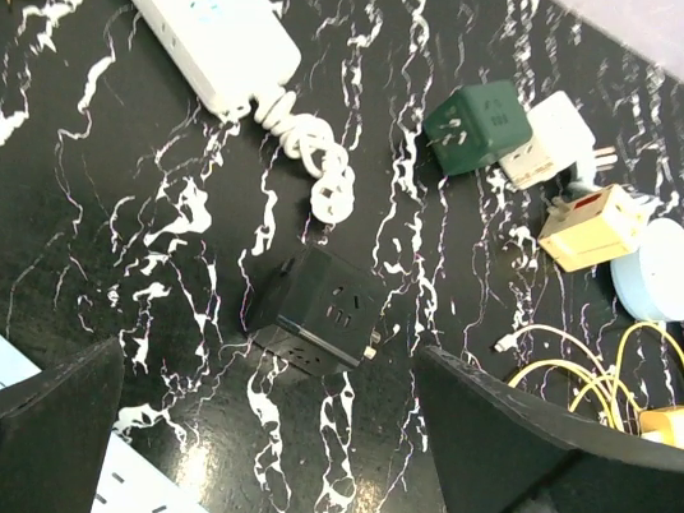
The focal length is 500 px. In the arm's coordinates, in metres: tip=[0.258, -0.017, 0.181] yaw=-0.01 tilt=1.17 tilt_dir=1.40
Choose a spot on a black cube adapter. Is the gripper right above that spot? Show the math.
Black cube adapter: at (320, 310)
Spot straight below the gripper: (169, 391)
Gap right in the image ≈ 0.074 m
Gap up in the image ≈ 0.045 m
Image right, in the arm's axes = (cos(yaw), sin(yaw)) = (cos(-0.01), sin(-0.01)) = (1.000, -0.010)
Image up, in the arm's axes = (-sin(yaw), cos(yaw)) = (0.010, 1.000)
Move = gap right · image right + gap up · image up = 0.074 · (1.000, -0.010) + 0.045 · (0.010, 1.000) = (0.074, 0.044) m
New position = tip + move = (0.258, -0.017) + (0.074, 0.044) = (0.332, 0.027) m
Distance to move = √(0.074² + 0.044²) = 0.086 m
Lined up (within 0.02 m)? 0.086 ≥ 0.02, so no
